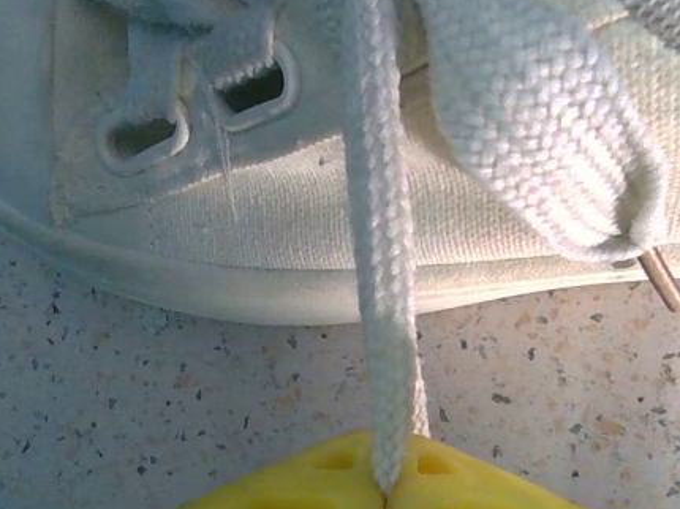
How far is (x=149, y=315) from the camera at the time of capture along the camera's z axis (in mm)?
173

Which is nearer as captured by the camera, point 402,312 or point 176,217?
point 402,312

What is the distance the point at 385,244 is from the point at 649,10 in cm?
3.8

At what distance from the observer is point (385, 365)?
7.5 centimetres

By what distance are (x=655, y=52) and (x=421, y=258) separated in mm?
54

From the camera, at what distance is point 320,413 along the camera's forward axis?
0.156 meters

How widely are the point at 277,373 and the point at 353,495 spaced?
9.0 cm

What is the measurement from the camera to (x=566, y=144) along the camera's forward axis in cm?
7.2

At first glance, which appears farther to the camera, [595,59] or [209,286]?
[209,286]

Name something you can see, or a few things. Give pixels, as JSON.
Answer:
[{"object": "thin strand", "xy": [378, 261]}]

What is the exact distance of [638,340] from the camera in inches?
5.36

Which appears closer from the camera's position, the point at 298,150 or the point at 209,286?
the point at 298,150

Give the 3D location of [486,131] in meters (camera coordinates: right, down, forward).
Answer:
(0.017, -0.014, 0.072)

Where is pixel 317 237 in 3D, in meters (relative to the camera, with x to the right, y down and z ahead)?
(-0.004, -0.003, 0.112)

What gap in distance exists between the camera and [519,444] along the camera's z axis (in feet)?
0.465

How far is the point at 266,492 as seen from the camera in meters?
0.073

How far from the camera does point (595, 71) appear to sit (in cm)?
6.7

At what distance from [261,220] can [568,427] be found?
0.085 m
